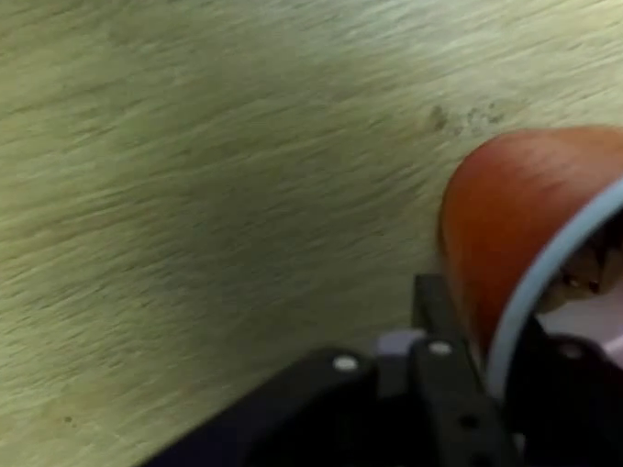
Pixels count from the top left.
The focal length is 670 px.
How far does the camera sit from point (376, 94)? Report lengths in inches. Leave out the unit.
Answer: 8.8
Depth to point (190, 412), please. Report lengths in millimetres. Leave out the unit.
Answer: 253
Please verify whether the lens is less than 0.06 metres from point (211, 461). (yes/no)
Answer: No.
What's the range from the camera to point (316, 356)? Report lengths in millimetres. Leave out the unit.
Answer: 122
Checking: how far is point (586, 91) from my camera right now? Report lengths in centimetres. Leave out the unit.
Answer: 22.5
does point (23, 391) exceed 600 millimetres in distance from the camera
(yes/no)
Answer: No.
